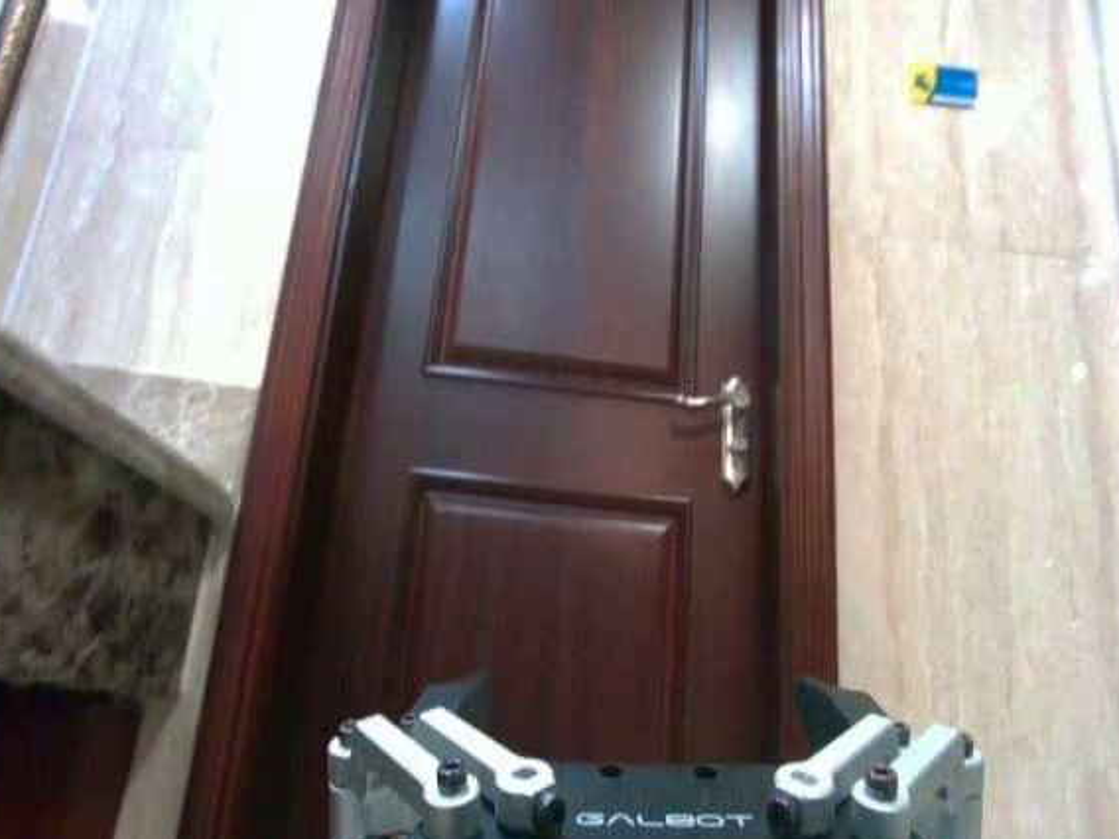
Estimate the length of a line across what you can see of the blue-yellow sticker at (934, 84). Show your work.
Actual size ≈ 11.6 cm
Edge pixels: (911, 82), (976, 88)
Apparent size = √((976 − 911)² + (88 − 82)²) = 65 px
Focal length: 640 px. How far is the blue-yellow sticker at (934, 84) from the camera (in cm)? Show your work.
Distance from the camera = focal length × actual size ÷ apparent size = 640 × 11.6 ÷ 65 = 114.2 cm
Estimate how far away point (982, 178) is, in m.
1.072
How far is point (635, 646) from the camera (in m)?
0.962
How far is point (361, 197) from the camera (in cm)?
102.3
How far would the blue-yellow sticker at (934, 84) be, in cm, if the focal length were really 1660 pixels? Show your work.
Distance from the camera = focal length × actual size ÷ apparent size = 1660 × 11.6 ÷ 65 = 296.2 cm
